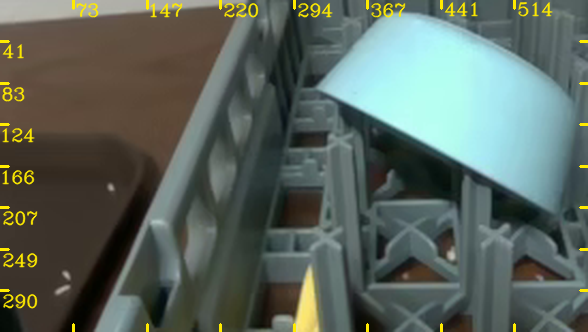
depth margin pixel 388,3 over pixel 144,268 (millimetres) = 277
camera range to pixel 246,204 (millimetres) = 318
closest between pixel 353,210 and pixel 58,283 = pixel 353,210
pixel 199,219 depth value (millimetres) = 268
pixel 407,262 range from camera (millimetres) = 327
